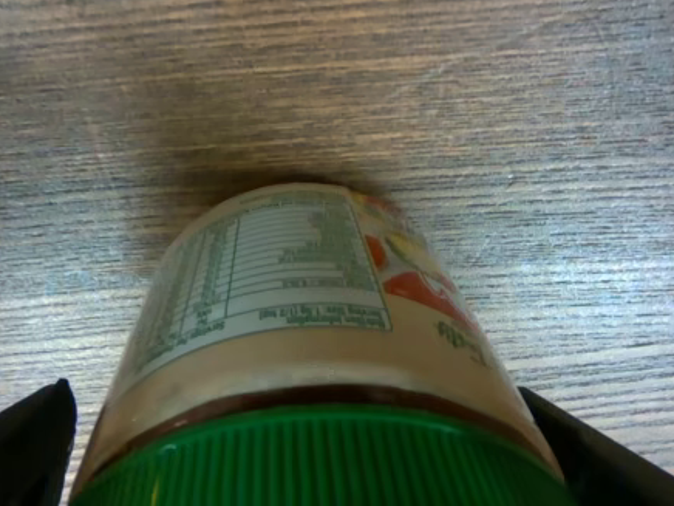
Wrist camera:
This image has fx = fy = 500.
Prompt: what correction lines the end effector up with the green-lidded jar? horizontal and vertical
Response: Move the gripper 0.3 cm right and 3.2 cm up.

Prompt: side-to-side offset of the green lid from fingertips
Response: Something like 0.3 cm right.

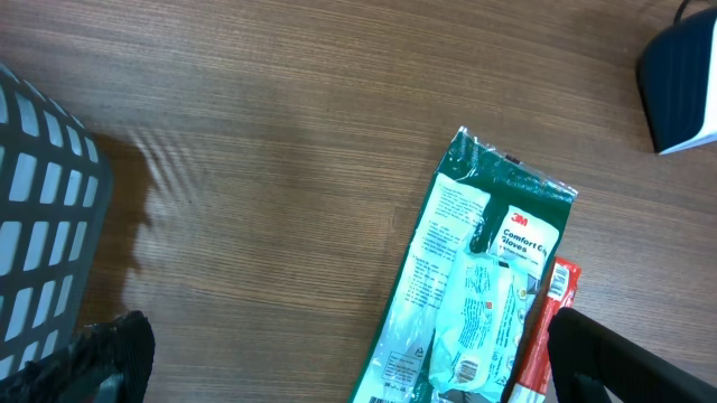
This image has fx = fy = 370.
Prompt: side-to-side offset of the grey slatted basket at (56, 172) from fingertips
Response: Something like 17.1 cm left.

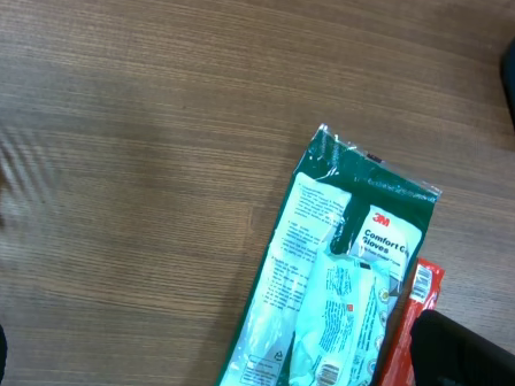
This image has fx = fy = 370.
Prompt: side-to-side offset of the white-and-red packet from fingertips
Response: Something like 18.9 cm right.

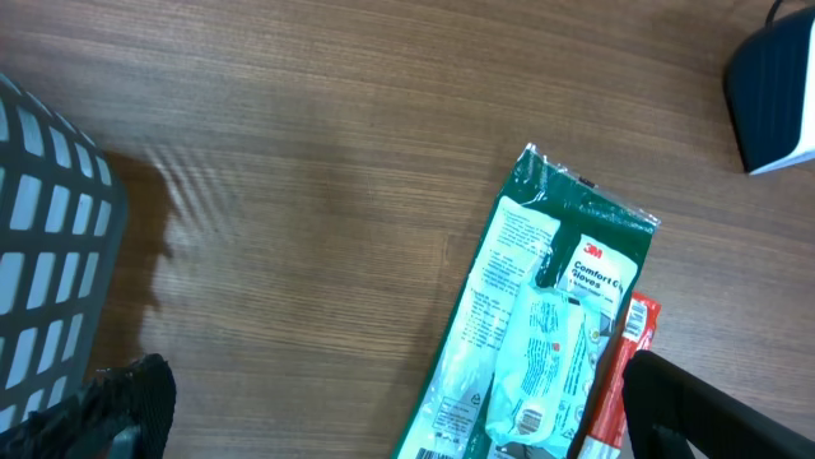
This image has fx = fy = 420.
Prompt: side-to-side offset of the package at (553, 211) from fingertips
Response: Something like 11.5 cm right.

